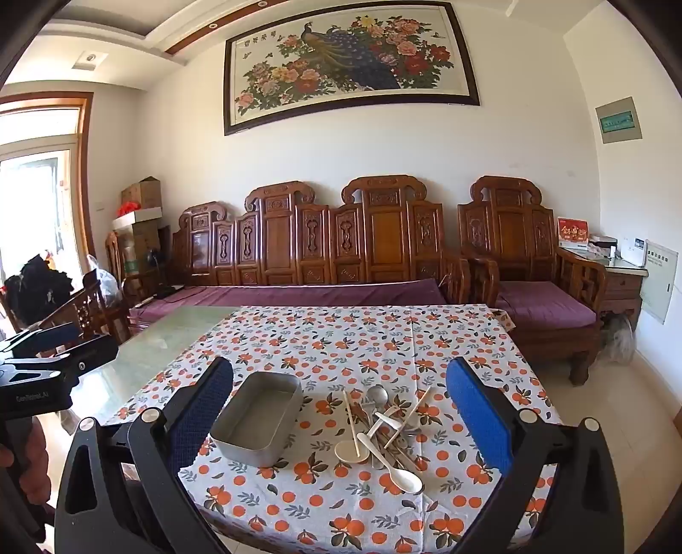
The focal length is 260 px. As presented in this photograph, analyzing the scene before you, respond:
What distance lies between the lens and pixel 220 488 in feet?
1.00

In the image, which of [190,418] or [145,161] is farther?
[145,161]

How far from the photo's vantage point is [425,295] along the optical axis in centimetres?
129.8

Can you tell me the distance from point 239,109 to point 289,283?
1.40 metres

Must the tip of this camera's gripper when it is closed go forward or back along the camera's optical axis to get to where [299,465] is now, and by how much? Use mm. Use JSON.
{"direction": "forward", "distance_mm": 234}

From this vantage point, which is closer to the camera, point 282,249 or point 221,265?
point 282,249

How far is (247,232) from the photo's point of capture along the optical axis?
1782 millimetres

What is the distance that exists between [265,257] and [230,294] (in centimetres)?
35.4

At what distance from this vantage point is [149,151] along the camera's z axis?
183.2 cm

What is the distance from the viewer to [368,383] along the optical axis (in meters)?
0.56

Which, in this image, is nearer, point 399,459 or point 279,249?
point 399,459

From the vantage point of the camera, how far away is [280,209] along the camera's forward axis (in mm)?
1700

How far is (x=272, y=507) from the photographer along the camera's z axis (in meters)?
0.28

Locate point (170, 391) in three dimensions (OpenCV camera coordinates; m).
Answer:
(-0.440, 0.272, 0.542)

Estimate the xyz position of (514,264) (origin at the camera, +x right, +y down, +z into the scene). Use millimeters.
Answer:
(1094, -145, 1377)

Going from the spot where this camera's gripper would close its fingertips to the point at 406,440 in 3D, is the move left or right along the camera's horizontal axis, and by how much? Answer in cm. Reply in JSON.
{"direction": "right", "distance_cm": 11.6}

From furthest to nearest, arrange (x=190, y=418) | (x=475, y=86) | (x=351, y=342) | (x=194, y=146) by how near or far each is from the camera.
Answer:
(x=194, y=146) > (x=475, y=86) > (x=351, y=342) > (x=190, y=418)

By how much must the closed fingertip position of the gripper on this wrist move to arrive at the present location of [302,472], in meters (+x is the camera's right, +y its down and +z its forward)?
(-0.061, 0.266, 0.220)

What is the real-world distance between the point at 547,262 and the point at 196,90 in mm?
3052

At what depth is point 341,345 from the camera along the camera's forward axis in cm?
73.7

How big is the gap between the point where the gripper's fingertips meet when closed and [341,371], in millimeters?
519

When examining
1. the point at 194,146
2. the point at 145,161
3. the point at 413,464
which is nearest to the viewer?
the point at 413,464

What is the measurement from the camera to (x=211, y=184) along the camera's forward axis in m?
1.80

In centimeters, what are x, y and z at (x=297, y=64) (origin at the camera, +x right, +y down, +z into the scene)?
(-30.2, -159.5, 135.7)

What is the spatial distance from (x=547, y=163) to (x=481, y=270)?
111.2 cm

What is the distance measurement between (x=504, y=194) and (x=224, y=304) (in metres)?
1.86

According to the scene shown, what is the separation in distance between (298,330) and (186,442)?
0.79 m
